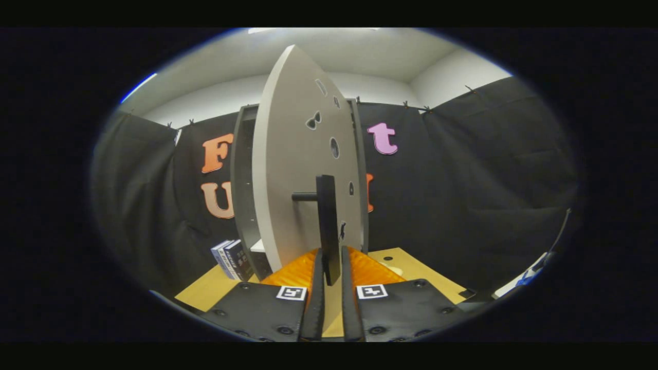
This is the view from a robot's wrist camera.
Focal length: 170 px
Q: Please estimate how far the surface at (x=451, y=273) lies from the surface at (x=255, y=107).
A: I'd say 1.677 m.
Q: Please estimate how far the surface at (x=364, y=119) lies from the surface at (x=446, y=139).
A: I'd say 0.624 m.
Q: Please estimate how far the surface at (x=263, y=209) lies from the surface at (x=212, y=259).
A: I'd say 1.423 m.
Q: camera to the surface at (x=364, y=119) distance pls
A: Close to 1.068 m.
